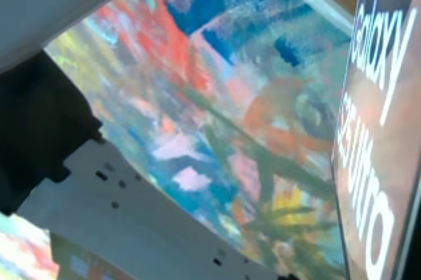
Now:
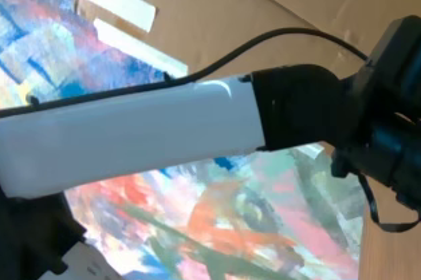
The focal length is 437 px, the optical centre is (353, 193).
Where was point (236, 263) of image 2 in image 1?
[286, 165]
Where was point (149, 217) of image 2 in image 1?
[207, 104]
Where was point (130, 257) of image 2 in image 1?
[184, 142]
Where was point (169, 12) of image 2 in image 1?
out of view
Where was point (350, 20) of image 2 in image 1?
out of view
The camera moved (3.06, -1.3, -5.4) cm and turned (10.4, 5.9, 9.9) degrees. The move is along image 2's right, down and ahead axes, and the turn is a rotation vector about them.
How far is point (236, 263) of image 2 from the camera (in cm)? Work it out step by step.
In image 1: (286, 165)
Lens distortion: small
With the camera's turn undone = (286, 165) rotated by (-10.4, -5.9, -9.9) degrees = (241, 261)
Disparity in x = 241 - 236 = 5 px, too small to triangulate
Depth by eye ≈ 118.2 cm
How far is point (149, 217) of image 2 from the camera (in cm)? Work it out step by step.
In image 1: (207, 104)
Lens distortion: small
With the camera's turn undone = (207, 104) rotated by (-10.4, -5.9, -9.9) degrees = (151, 213)
Disparity in y = 213 - 217 = -4 px, too small to triangulate
Depth by eye ≈ 110.1 cm
